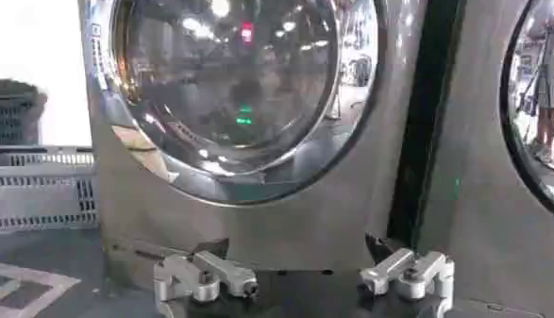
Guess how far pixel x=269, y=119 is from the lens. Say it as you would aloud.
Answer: Twenty-six inches
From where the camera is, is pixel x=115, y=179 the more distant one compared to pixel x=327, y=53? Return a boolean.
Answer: True
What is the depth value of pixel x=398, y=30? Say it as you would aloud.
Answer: Twenty-two inches
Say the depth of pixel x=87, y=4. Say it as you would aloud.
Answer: Twenty-five inches
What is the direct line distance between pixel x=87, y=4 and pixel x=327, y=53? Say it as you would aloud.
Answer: Nineteen inches
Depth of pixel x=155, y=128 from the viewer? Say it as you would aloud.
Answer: Twenty-six inches
